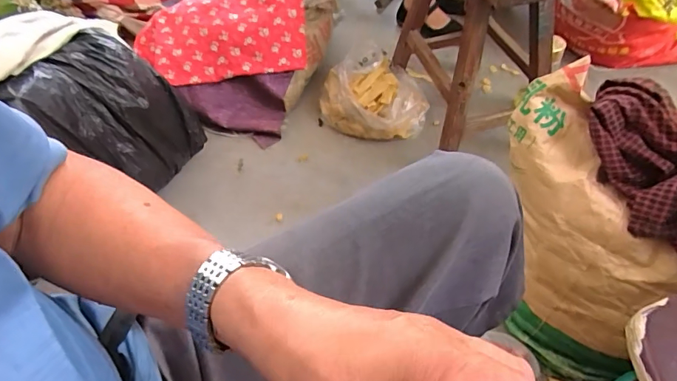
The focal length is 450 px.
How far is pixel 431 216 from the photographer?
0.371 metres

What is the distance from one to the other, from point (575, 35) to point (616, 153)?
71.5 cm

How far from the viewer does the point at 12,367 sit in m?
0.206

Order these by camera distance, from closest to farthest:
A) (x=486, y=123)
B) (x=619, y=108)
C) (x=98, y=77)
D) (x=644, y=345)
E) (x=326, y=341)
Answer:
(x=326, y=341), (x=644, y=345), (x=619, y=108), (x=98, y=77), (x=486, y=123)

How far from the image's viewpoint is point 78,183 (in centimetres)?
27.8

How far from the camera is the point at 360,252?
36.9cm

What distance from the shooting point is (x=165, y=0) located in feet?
4.687

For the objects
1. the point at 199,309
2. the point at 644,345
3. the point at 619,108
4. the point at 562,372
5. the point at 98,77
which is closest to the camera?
the point at 199,309

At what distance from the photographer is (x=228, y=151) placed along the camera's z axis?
3.659ft

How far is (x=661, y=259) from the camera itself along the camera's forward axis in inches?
23.90

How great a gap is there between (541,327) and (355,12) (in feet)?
4.034

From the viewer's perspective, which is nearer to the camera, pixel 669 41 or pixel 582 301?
pixel 582 301

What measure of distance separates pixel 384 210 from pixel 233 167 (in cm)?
76.8

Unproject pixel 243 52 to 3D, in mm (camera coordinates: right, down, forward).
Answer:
(-231, -336, 1099)

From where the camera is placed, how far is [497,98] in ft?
4.256

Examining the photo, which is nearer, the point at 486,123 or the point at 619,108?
the point at 619,108

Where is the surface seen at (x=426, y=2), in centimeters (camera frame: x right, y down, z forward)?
(19.5, -41.6, 101.9)

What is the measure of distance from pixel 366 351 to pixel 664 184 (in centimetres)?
59.1

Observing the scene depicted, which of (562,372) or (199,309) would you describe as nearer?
(199,309)

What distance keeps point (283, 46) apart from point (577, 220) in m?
0.785

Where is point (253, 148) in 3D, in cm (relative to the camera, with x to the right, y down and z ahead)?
(-21.3, -10.4, 113.2)

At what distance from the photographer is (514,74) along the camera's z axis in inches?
51.04

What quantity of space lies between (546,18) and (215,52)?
2.398 feet
